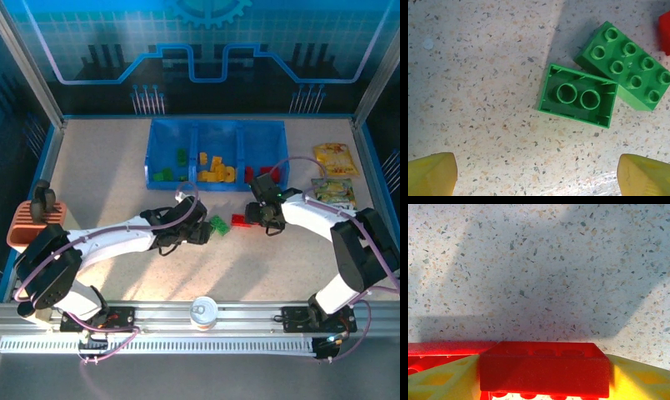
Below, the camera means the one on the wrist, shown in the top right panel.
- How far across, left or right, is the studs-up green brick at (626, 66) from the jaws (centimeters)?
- 6.1 centimeters to the right
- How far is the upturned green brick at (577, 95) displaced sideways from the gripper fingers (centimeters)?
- 2.7 centimeters to the right
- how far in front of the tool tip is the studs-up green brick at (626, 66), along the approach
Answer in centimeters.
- 6.9 centimeters
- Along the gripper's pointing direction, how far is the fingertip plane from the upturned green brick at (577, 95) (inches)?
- 2.2 inches
